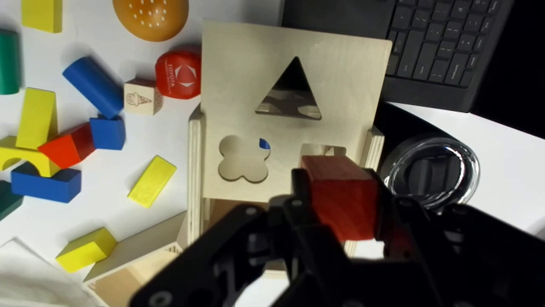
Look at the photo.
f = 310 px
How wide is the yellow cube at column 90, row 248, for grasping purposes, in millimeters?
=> 37 mm
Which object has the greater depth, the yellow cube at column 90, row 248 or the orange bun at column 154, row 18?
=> the yellow cube
